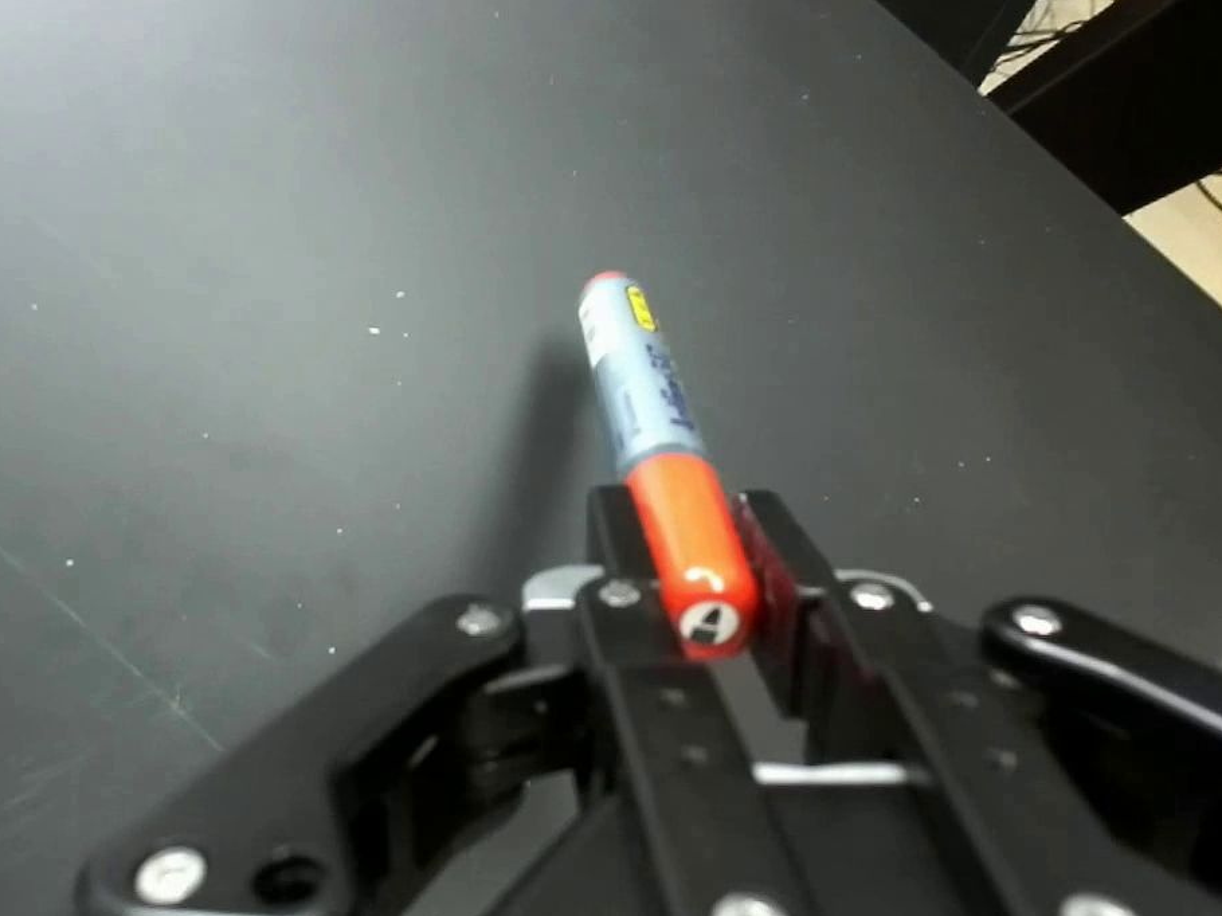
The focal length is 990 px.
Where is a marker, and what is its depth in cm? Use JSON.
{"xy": [708, 588], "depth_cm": 14.6}
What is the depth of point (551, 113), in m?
0.297
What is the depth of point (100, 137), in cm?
25.7
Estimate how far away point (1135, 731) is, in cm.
10.6
